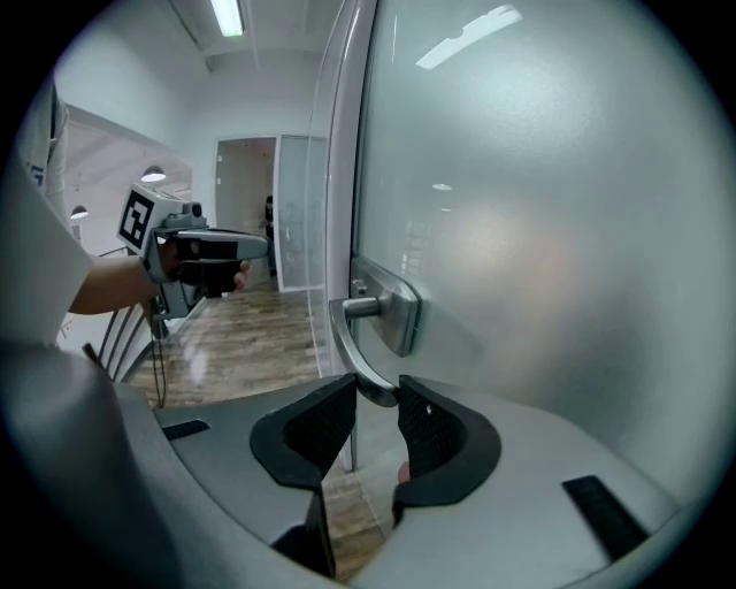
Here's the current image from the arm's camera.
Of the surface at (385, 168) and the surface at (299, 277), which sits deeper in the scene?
The surface at (299, 277) is more distant.

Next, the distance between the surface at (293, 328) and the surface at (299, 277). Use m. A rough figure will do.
That's roughly 1.1 meters.

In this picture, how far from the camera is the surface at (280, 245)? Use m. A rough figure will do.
Somewhere near 2.3 meters.

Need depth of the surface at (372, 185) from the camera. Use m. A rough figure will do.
Somewhere near 0.2 meters.

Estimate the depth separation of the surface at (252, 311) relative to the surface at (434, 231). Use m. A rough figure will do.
That's about 1.7 meters.

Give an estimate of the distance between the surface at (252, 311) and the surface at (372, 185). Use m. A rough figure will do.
The distance is about 2.1 meters.

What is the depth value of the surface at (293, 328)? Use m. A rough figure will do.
Around 1.6 meters.

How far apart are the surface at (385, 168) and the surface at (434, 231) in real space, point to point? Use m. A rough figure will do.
Best guess: 0.1 meters.

